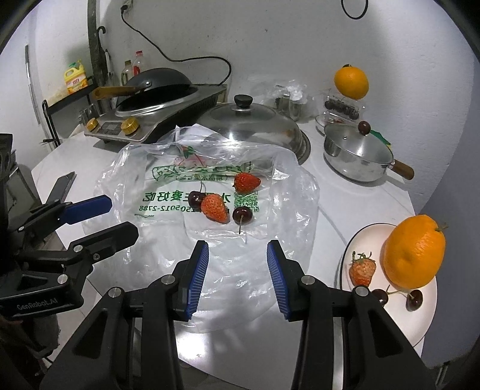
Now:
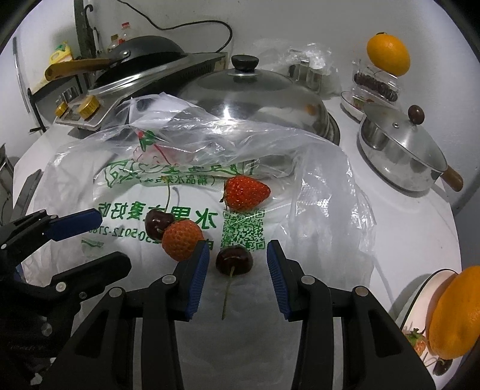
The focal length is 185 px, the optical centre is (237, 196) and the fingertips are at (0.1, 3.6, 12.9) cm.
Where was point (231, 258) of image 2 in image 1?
[241, 210]
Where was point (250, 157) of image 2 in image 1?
[248, 160]
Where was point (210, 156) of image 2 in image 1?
[226, 161]
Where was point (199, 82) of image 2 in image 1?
[210, 114]
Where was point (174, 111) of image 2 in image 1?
[204, 136]
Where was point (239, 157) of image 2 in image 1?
[242, 161]
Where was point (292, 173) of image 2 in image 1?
[272, 170]
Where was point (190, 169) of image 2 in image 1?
[213, 169]
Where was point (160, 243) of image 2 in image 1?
[198, 210]
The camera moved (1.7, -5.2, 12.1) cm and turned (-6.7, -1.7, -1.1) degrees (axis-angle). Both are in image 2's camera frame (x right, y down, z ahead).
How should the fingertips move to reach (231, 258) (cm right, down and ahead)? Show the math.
In image 1: (241, 210)
Lens distortion: small
With the camera's turn undone = (241, 210) rotated by (6.7, 1.7, 1.1) degrees = (246, 188)
Parallax in y = 188 - 258 = -70 px
Pixels from centre = 188 - 196 = -8 px
Depth = (focal length * move down - pixels from centre * move ahead) / parallax = (185 * (-5.2) - (-8) * 12.1) / (-70) = (-962 - (-96.8)) / (-70) = -865.2 / (-70) = 12.4 cm
Right of the camera = (x - centre x) * depth / focal length = (231 - 237) * 12.4 / 185 = -0.4 cm
Down from the camera = (y - centre y) * depth / focal length = (258 - 196) * 12.4 / 185 = 4.2 cm
From the fingertips = (right, down, depth) - fingertips = (-0.4, 4.2, 12.4) - (0.1, 3.6, 12.9) = (-0.5, 0.6, -0.5) cm
Is that point where the fingertips would close? yes
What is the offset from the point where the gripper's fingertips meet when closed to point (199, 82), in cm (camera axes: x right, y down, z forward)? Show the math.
In image 1: (210, 114)
Lens distortion: too large to triangulate
Depth by eye ~ 24.6 cm
Right of the camera ~ -6.0 cm
Down from the camera ~ -17.8 cm
From the fingertips = (right, down, depth) - fingertips = (-6.0, -17.8, 24.6) - (0.1, 3.6, 12.9) = (-6.1, -21.4, 11.7) cm
Is that point where the fingertips would close? no
